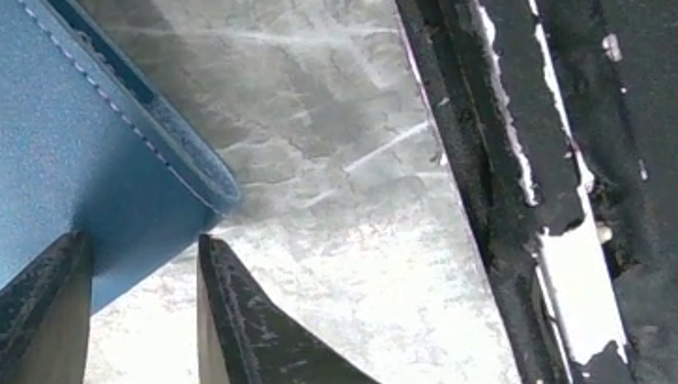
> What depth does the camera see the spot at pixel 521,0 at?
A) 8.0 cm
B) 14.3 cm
B)
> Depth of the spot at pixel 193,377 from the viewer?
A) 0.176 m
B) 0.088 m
A)
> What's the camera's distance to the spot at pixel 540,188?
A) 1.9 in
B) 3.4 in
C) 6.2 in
C)
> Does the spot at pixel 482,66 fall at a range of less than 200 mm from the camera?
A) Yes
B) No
A)
